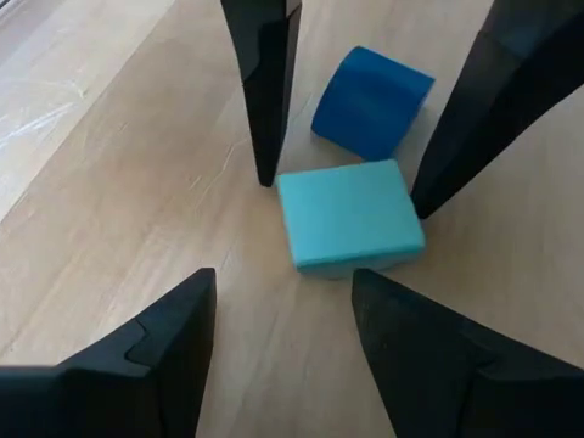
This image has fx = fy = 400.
If the end effector should aim straight at the dark blue cylinder at pixel column 372, row 100, what in-plane move is needed? [centimeters] Count left and up as positive. [-3.0, 4.9]
Would a 2 cm advance of the TCP along its approach vector fall short of the dark blue cylinder at pixel column 372, row 100? (Y/N) Y
Is the light blue cube at pixel column 351, row 217 positioned less than 6 cm from the arm's fingertips? (Y/N) Y
